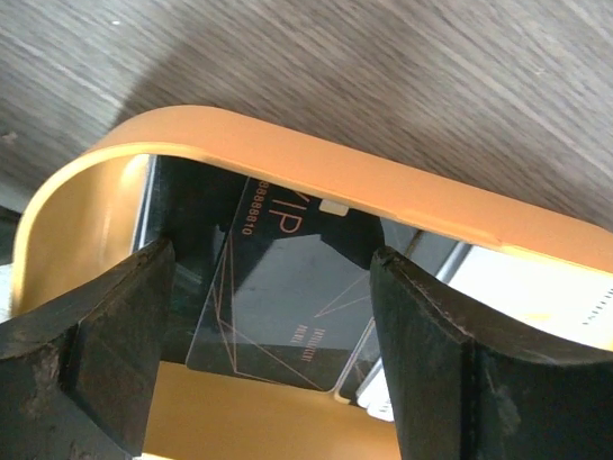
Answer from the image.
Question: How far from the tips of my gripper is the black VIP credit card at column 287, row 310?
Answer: Approx. 2.3 centimeters.

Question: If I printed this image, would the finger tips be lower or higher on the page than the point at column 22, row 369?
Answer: Higher.

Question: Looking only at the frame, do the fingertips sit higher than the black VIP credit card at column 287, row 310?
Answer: Yes.

